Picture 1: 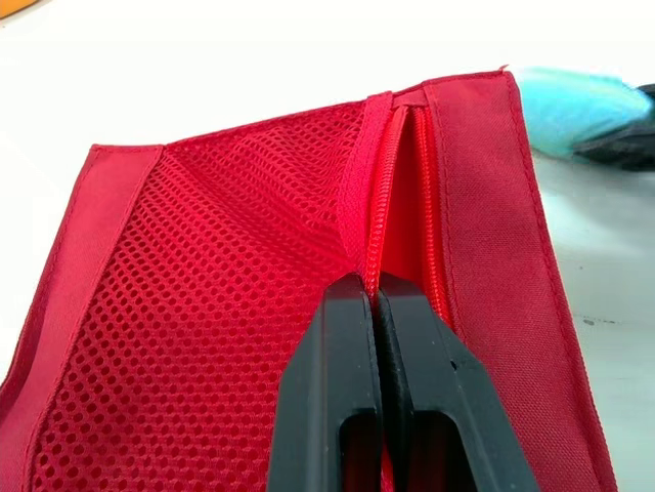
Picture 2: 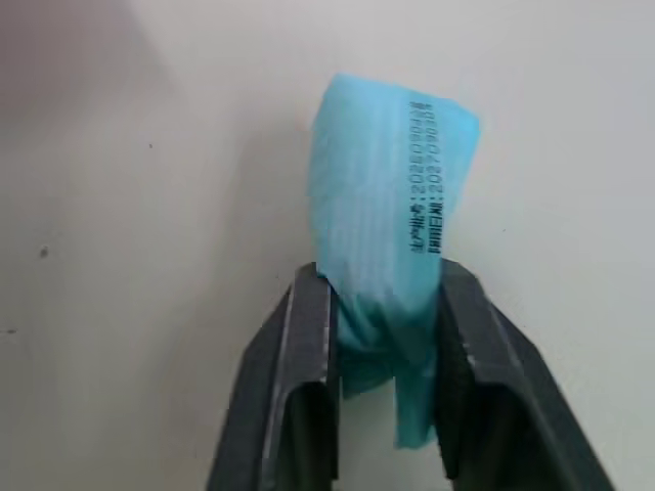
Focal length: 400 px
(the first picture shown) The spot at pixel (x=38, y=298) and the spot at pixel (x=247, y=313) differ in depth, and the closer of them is the spot at pixel (x=247, y=313).
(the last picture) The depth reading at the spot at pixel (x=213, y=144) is 121 mm.
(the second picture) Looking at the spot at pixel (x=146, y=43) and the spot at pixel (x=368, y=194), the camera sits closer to the spot at pixel (x=368, y=194).
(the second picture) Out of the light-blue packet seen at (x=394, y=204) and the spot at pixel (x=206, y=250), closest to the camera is the light-blue packet seen at (x=394, y=204).
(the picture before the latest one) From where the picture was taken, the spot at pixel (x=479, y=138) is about 124 mm away.
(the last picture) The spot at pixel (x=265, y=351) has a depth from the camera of 64 mm.
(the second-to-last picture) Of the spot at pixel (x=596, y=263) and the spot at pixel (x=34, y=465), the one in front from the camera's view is the spot at pixel (x=34, y=465).
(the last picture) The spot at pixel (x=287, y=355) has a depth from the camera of 63 mm.
